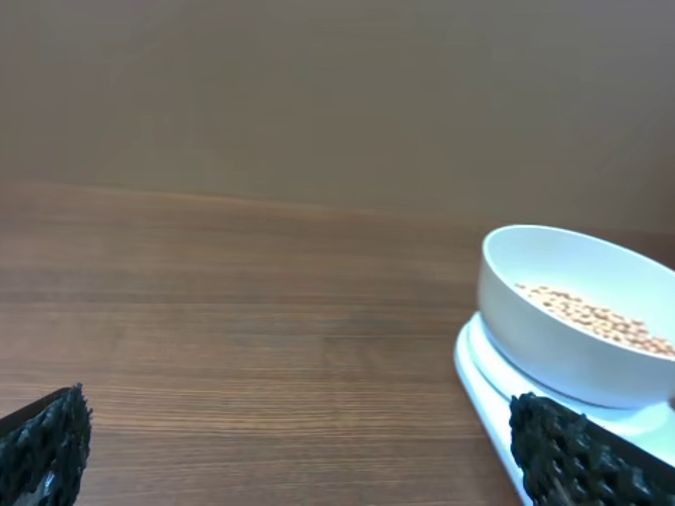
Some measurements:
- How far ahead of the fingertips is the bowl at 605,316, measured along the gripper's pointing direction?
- About 24.4 centimeters
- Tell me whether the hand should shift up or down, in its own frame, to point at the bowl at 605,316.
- Down
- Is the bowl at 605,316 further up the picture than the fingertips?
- Yes
